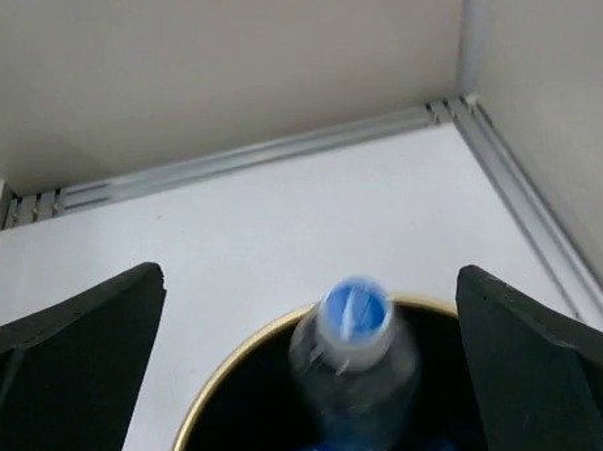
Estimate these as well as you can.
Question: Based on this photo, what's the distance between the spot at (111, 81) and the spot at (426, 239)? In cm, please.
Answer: Roughly 47.8 centimetres.

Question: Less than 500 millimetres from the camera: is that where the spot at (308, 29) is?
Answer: Nope

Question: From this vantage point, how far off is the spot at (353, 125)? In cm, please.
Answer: 81.6 centimetres, roughly.

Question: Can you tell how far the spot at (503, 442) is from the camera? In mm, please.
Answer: It's about 109 millimetres away.

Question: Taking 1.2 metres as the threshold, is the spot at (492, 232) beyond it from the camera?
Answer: Nope

